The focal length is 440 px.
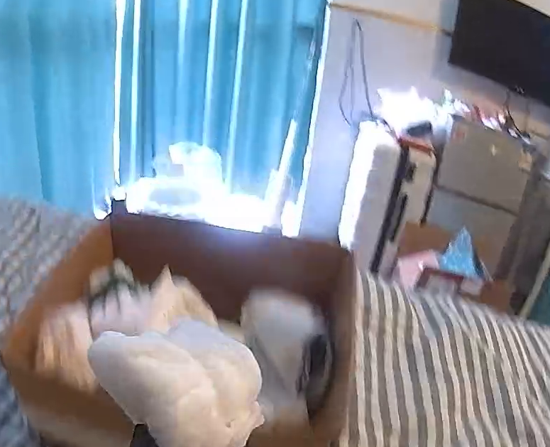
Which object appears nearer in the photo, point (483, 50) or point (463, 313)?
point (463, 313)

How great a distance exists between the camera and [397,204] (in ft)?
5.559

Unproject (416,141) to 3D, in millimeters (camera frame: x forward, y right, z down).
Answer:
(1615, 545, -330)

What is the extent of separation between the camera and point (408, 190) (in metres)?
1.668

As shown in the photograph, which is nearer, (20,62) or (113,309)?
(113,309)

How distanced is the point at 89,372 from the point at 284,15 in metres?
2.026

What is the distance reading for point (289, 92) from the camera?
208.0cm

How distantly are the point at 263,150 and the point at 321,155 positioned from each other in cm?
29.1

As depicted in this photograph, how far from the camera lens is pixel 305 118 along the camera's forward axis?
2.091 metres

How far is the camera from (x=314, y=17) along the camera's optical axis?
1945 millimetres

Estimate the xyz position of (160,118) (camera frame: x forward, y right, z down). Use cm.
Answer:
(216.9, -55.9, -55.7)

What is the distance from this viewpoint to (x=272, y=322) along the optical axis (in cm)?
31.7

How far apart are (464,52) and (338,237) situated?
1.116 meters

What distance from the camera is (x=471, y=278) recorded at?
1411 mm

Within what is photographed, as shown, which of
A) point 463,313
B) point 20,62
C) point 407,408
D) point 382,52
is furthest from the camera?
point 382,52

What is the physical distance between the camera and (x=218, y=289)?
39.8 cm

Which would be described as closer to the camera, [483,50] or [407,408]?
[407,408]

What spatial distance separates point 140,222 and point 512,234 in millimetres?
1952

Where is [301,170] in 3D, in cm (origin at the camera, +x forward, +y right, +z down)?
(217.3, 13.7, -26.2)

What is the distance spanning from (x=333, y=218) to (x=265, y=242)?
6.053 ft

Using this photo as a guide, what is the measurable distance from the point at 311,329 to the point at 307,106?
1905 millimetres

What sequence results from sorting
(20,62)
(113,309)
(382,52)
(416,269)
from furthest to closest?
(382,52) > (416,269) > (20,62) > (113,309)

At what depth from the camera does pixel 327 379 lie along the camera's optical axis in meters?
0.286
